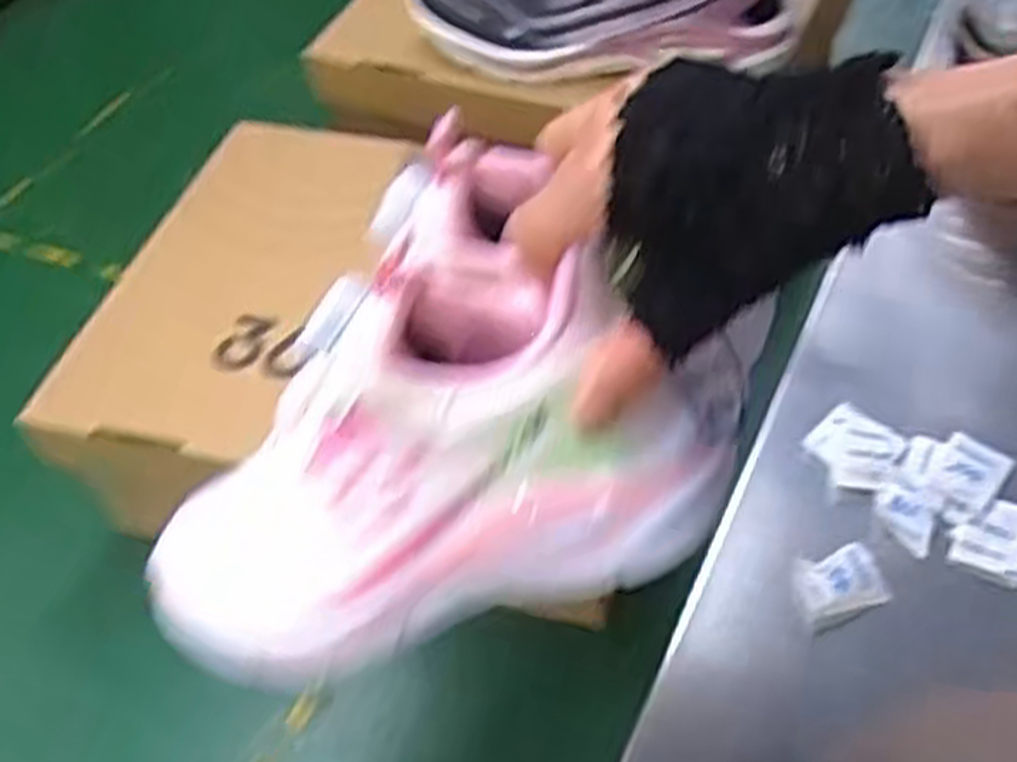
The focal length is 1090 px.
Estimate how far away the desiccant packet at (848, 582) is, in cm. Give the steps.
Opposite edges: (797, 605), (879, 568)
Physical span ~ 4.6 cm
Span in pixels = sqrt((879 - 797)**2 + (605 - 568)**2) = 90 px
Depth = focal length * physical span / span in pixels = 1090 * 4.6 / 90 = 55.7 cm
